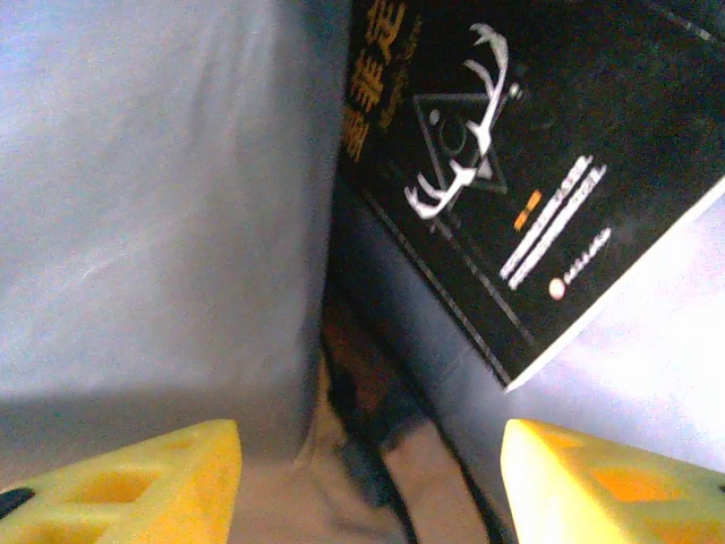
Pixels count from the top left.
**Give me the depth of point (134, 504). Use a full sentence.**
Measured from the camera, point (134, 504) is 0.06 m away.

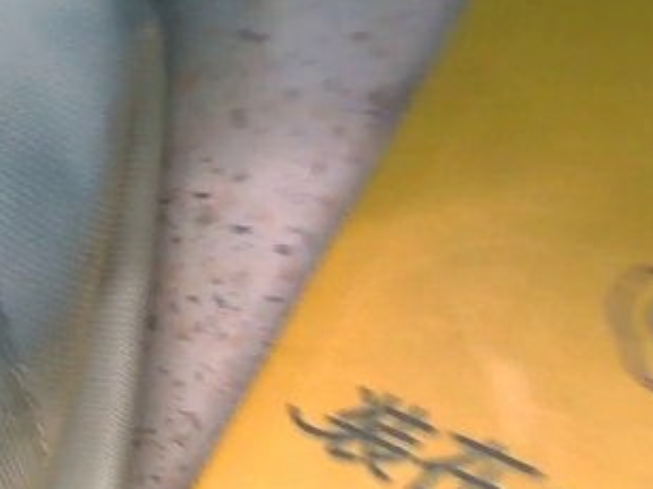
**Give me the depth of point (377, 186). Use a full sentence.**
Measured from the camera, point (377, 186) is 0.11 m away.

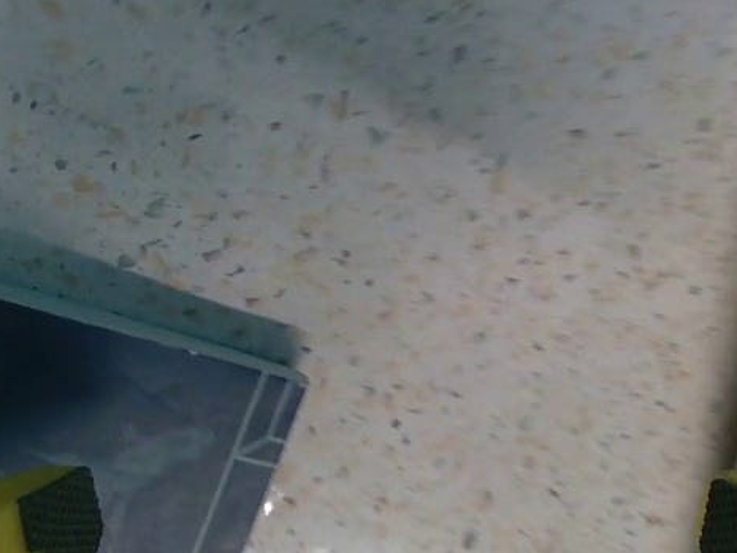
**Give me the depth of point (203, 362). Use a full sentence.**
Measured from the camera, point (203, 362) is 0.12 m away.

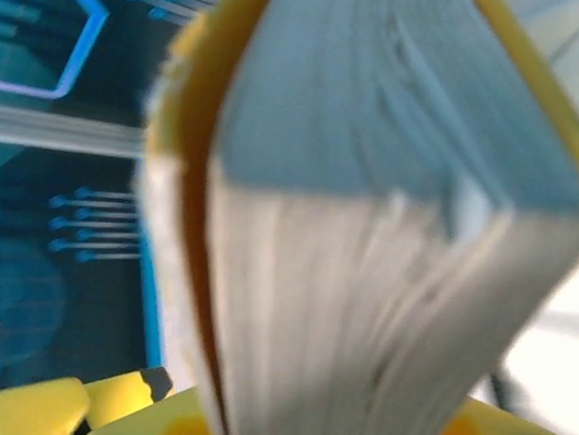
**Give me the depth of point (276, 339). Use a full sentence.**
Measured from the camera, point (276, 339) is 0.05 m away.

